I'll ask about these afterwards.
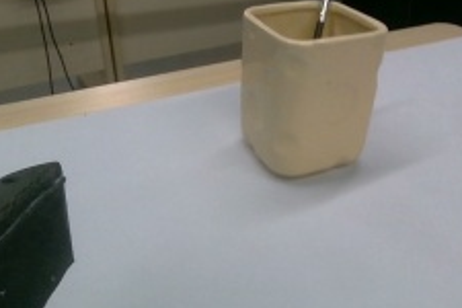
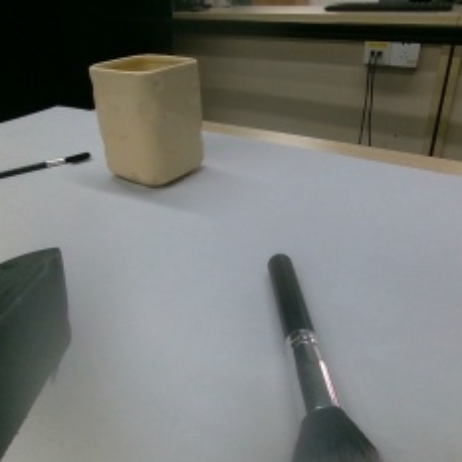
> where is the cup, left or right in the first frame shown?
Right
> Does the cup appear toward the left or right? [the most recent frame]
Left
